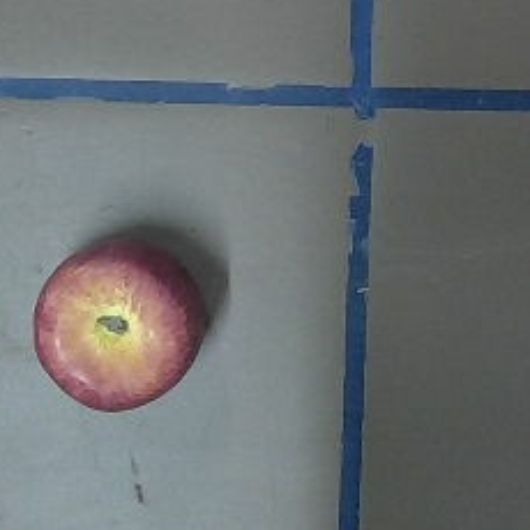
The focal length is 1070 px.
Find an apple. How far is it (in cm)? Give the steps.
Position in the image: (118, 309)
Edges: (57, 384), (178, 264)
Span in pixels = √((178 − 57)² + (384 − 264)²) = 170 px
Physical span ≈ 7.3 cm
Depth = focal length × physical span / span in pixels = 1070 × 7.3 / 170 = 45.9 cm
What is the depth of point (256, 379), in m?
0.515
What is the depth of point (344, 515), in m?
0.522
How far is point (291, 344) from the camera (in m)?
0.513
